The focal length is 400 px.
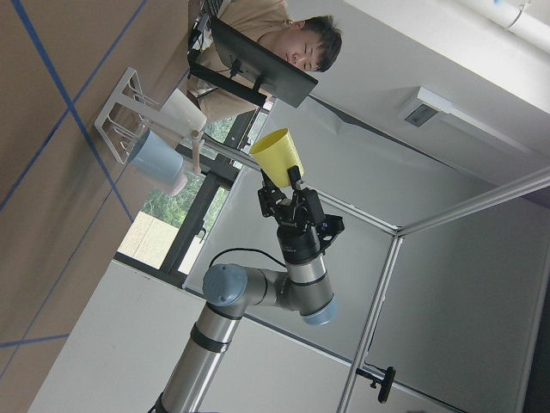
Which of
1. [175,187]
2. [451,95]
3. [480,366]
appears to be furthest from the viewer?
[480,366]

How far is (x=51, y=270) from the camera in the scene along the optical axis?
0.844 meters

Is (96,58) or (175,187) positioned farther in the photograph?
(175,187)

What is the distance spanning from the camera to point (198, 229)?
2818 millimetres

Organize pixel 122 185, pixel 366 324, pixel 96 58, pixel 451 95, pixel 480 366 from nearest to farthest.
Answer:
pixel 96 58 → pixel 122 185 → pixel 366 324 → pixel 451 95 → pixel 480 366

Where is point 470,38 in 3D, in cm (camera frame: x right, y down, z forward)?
(113.8, -99.4, 232.5)

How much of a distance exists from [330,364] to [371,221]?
135.1 centimetres

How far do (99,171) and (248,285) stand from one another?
0.406 m

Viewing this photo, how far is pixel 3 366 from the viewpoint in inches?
32.26

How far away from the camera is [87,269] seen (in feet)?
3.573

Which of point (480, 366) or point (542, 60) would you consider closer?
point (542, 60)

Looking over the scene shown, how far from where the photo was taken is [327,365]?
2.510 metres

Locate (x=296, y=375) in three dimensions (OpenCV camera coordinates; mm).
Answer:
(132, 1023, 2454)

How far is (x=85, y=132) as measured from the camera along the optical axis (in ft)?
2.292

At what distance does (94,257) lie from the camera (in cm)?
110.1

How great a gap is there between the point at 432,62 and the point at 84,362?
102.67 inches

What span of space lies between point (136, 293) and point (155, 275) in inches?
13.26

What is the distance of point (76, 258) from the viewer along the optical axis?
0.955 m

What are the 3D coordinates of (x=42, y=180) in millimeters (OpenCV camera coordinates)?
(-366, -45, 628)

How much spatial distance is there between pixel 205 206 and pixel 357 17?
155.0 centimetres

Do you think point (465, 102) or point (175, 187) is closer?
point (175, 187)

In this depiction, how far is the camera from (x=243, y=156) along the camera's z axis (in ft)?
4.827

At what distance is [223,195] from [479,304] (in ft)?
6.726
